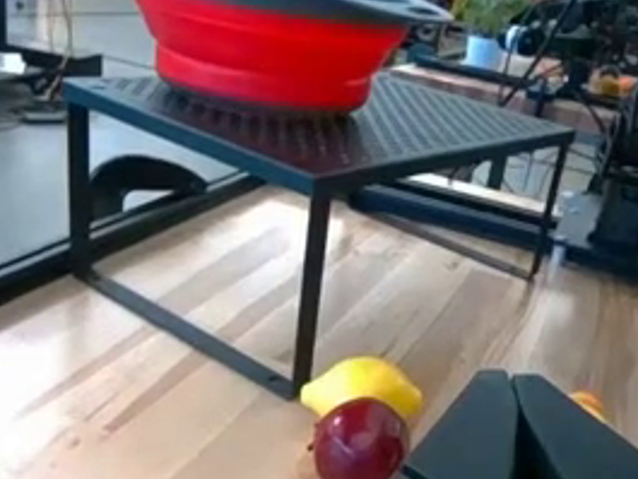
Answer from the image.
If I drew a straight line from the surface at x=114, y=391 to the table at x=622, y=364, how long would it be?
approx. 35.0 cm
The table at x=622, y=364 is how far from the camera?
approx. 54.8 cm
What depth would a depth sensor at the camera report for the surface at x=278, y=335?
approx. 53.6 cm
Determine whether the surface at x=114, y=391 or the surface at x=347, y=444 is closer to the camera.
the surface at x=347, y=444
Tell me the distance from the viewpoint to the surface at x=239, y=128.
approx. 47.3 cm
Report the point-to-point distance between the surface at x=8, y=458 and the surface at x=347, y=444.
approx. 16.0 cm
Compute the depth of the surface at x=8, y=318 in camera coordinates.
approx. 51.8 cm
What distance is the surface at x=8, y=458 from the camera at?
approx. 38.5 cm
